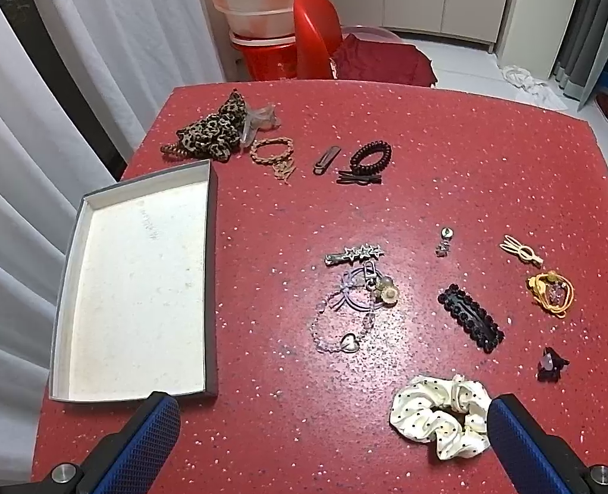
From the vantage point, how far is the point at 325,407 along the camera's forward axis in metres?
0.325

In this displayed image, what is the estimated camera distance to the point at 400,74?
3.223ft

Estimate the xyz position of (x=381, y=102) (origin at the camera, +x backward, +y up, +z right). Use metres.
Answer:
(-0.541, 0.231, 0.118)

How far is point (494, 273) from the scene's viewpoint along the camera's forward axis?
14.67 inches

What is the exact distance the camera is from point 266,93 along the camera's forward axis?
584 mm

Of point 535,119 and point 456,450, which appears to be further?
point 535,119

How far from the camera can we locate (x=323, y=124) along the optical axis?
1.718ft

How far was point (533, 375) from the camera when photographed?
308 millimetres

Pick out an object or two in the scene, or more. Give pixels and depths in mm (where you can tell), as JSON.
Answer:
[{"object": "star clip", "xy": [354, 255], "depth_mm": 396}, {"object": "black coil tie", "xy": [370, 157]}, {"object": "open tray", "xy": [137, 294], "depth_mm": 408}, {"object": "bead bracelet", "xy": [342, 327]}, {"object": "black hair clip", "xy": [470, 318], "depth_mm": 344}, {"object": "leopard scrunchie", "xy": [212, 133], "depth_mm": 493}]

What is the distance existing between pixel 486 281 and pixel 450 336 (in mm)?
80

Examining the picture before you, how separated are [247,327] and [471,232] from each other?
277 mm

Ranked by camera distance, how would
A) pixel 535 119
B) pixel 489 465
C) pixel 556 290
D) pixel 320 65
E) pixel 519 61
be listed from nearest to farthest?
pixel 489 465 → pixel 556 290 → pixel 535 119 → pixel 320 65 → pixel 519 61

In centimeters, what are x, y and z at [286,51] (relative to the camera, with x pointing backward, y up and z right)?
(-120.1, 71.1, -7.4)

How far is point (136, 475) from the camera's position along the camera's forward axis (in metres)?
0.075

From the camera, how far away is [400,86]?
0.559 m

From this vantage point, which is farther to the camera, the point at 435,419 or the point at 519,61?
the point at 519,61

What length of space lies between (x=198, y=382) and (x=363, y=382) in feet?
0.549

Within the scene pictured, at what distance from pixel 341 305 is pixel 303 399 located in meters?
0.104
